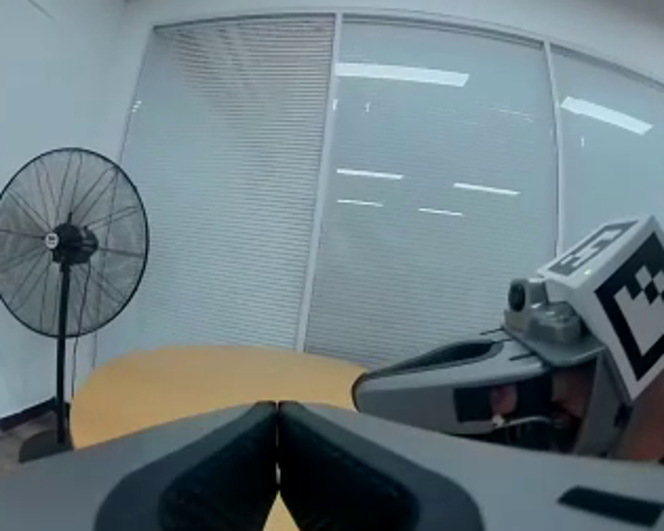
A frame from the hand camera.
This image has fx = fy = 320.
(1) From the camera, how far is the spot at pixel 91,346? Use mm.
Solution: 1454
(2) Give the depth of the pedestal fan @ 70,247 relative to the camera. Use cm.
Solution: 108.0
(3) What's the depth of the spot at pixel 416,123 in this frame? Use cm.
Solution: 145.0
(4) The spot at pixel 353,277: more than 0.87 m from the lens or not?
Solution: yes
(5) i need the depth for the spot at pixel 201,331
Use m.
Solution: 1.448
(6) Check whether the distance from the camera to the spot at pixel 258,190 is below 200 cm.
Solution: yes
